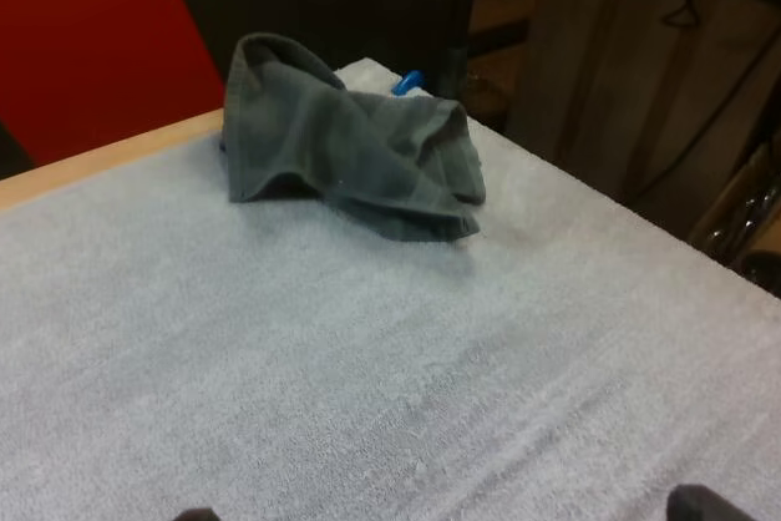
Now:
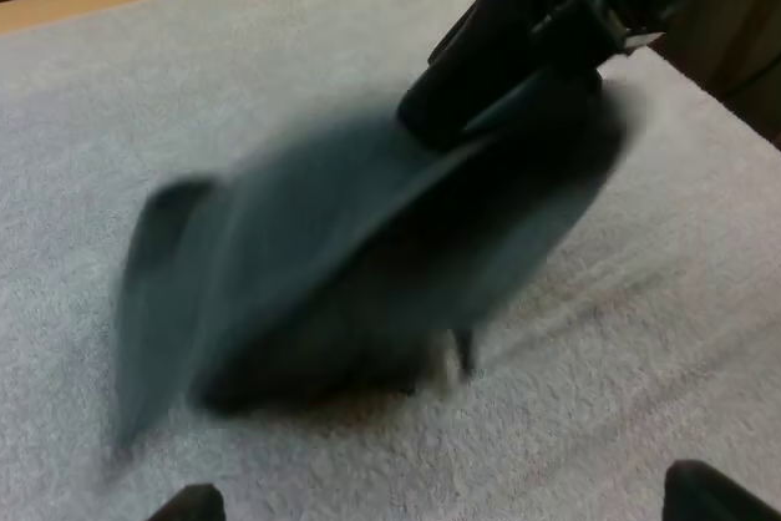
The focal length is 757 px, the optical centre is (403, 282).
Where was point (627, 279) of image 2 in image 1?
[576, 400]
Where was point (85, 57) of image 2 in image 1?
[14, 250]
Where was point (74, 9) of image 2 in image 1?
[0, 203]
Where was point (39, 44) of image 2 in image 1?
out of view
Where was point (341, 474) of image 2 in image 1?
out of view
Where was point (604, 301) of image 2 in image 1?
[558, 425]
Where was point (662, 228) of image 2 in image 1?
[601, 343]
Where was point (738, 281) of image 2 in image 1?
[681, 386]
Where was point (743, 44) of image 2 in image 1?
[647, 142]
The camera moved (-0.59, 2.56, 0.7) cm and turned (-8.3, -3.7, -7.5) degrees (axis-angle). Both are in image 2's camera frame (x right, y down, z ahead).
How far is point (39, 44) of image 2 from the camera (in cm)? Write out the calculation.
Match in image 1: out of view, so can't triangulate
Estimated depth ≈ 59.1 cm
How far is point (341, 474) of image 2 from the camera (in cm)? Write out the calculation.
Match in image 1: out of view, so can't triangulate
Estimated depth ≈ 41.6 cm
